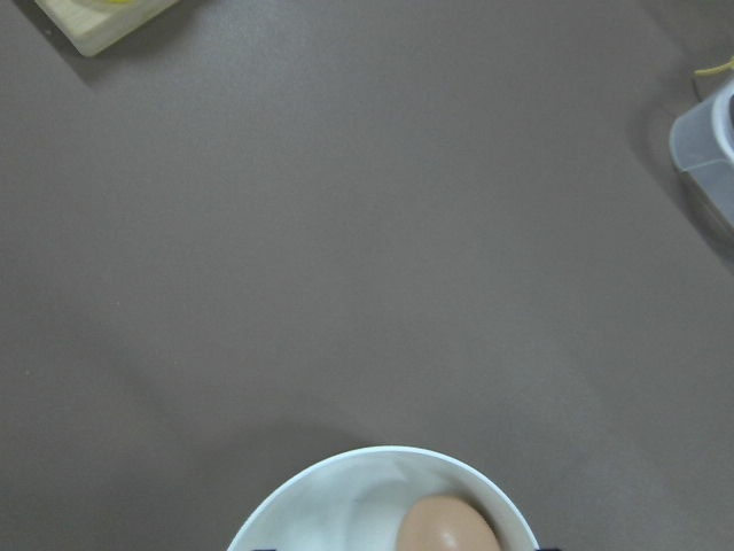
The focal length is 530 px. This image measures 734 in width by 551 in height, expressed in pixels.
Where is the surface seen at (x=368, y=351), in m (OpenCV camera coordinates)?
(0.001, 0.032, 0.234)

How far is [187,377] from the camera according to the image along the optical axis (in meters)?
0.219

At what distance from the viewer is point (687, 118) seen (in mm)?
269

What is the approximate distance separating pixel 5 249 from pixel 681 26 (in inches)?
13.72

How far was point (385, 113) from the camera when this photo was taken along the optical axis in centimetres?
25.0

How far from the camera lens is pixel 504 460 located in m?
0.239

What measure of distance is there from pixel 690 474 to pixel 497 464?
100mm

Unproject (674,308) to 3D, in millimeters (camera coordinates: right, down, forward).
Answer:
(153, 15, 265)

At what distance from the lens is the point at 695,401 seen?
0.261m

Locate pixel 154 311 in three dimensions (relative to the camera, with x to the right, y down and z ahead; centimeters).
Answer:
(-8.8, 1.4, 21.9)

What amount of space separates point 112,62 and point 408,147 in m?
0.134

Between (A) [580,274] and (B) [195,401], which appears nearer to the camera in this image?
(B) [195,401]

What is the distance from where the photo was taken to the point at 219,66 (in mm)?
238

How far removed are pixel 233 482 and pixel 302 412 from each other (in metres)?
0.039

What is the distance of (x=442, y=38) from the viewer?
260 millimetres

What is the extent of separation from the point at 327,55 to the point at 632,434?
9.01 inches

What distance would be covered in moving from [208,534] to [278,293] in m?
0.100

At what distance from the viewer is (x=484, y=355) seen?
9.59 inches

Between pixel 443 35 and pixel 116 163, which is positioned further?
pixel 443 35

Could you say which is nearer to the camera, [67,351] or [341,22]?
[67,351]

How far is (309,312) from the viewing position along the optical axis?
0.759ft
